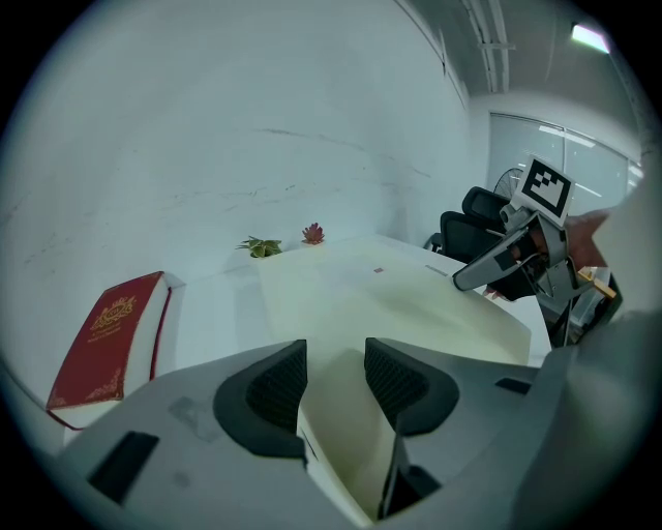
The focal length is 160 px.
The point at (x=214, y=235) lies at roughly 28.0 cm from the camera.
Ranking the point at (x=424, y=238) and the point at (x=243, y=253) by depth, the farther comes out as the point at (x=424, y=238).
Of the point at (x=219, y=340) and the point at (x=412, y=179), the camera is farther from the point at (x=412, y=179).
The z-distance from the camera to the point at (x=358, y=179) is 47.8 cm.
